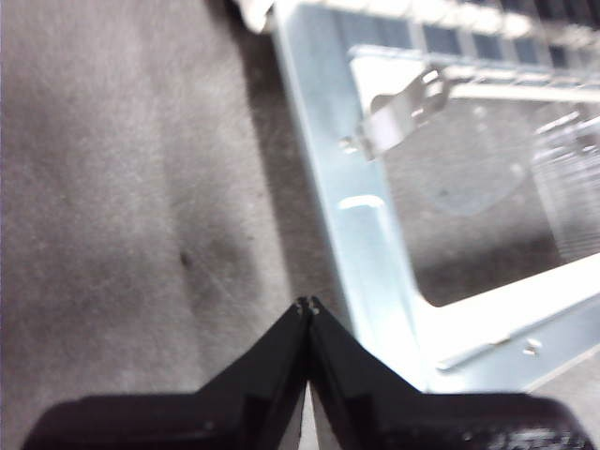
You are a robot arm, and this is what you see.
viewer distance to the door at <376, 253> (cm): 15.2
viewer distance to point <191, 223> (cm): 17.1
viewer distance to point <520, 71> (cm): 25.1
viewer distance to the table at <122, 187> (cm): 16.2
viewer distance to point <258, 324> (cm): 17.4
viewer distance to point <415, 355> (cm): 14.8
